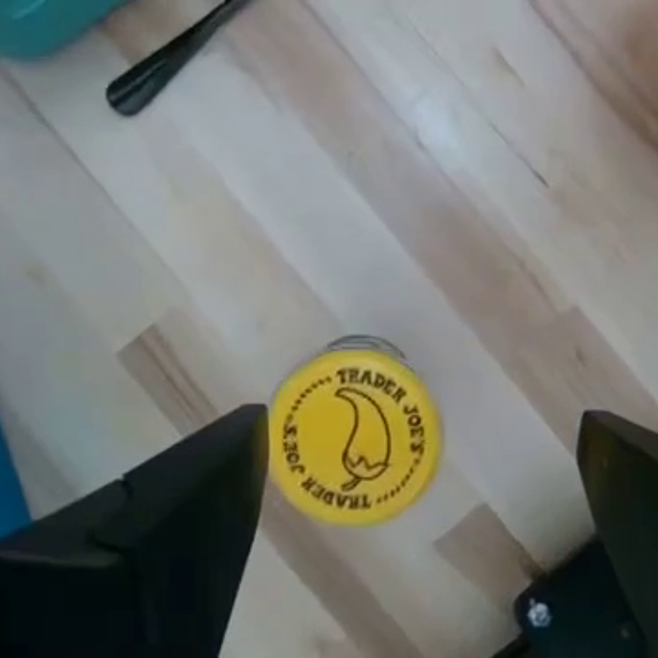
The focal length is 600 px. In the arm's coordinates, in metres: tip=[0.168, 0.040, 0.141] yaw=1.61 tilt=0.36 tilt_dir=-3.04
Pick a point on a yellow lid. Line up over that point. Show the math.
Yellow lid: pixel (353, 417)
Going straight down, the gripper lands at: (414, 401)
Gap right in the picture: about -0.016 m
Gap up in the picture: about -0.004 m
Picture right, in the arm's axes = (cos(yaw), sin(yaw)) = (cos(1.61), sin(1.61)) = (-0.039, 0.999)
Picture up, in the arm's axes = (-sin(yaw), cos(yaw)) = (-0.999, -0.039)
Move = gap right * picture right + gap up * picture up = -0.016 * (-0.039, 0.999) + (-0.004) * (-0.999, -0.039) = (0.005, -0.016) m
Target = tip + move = (0.168, 0.040) + (0.005, -0.016) = (0.173, 0.024) m
Length of the move = sqrt(0.005^2 + (-0.016)^2) = 0.017 m
Lined up already (within 0.02 m)? 0.017 < 0.02, so yes
